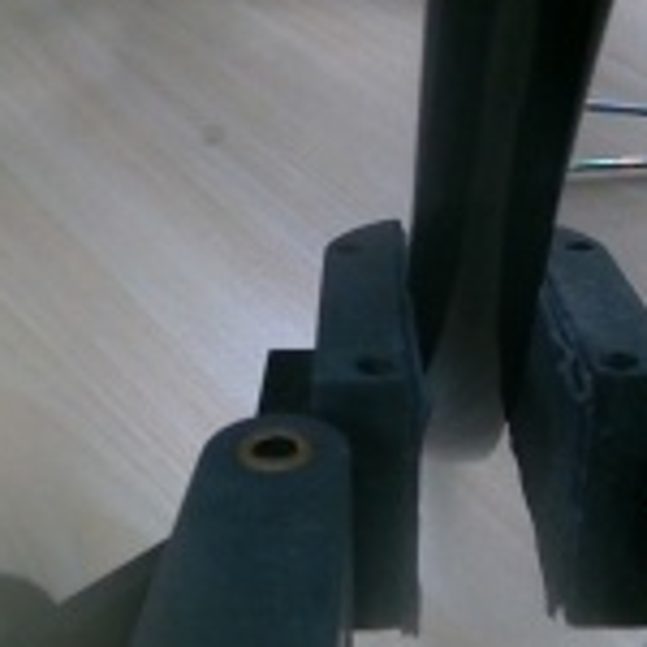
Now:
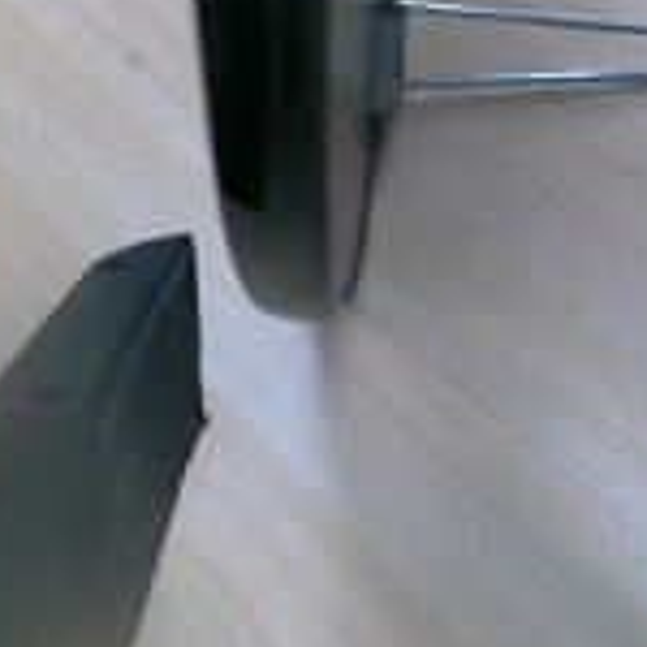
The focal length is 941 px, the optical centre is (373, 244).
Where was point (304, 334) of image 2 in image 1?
hidden
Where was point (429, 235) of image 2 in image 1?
hidden
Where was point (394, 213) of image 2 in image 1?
hidden
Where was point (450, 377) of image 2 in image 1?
hidden
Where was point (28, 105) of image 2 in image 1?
[106, 182]
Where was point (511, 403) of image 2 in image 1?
hidden
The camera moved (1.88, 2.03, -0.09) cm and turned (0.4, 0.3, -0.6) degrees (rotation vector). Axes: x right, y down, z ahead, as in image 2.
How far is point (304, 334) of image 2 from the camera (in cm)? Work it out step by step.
Match in image 1: hidden, so can't triangulate
Depth by eye ≈ 18.0 cm
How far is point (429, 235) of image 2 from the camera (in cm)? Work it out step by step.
Match in image 1: hidden, so can't triangulate
Depth by eye ≈ 18.9 cm
